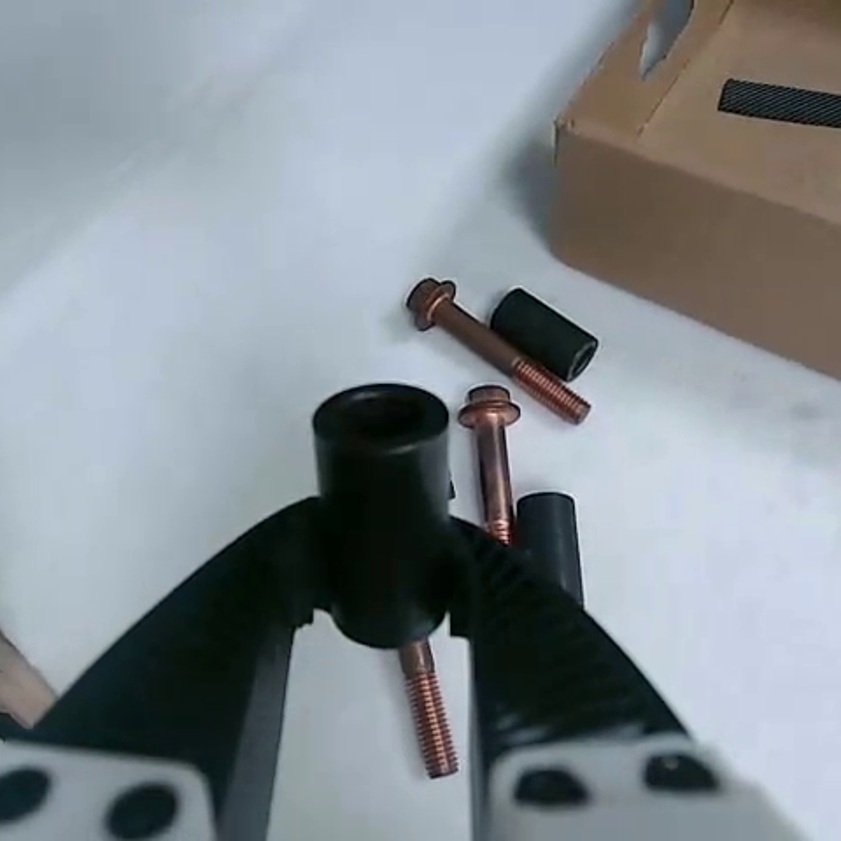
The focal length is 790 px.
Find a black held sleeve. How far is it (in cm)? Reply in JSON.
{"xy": [382, 482], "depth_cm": 11.1}
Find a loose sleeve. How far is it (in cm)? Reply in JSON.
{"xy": [545, 335], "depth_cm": 26.8}
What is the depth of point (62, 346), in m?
0.308
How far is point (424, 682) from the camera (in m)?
0.230
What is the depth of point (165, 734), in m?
0.083
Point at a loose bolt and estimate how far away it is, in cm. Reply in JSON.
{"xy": [493, 349], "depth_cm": 27.5}
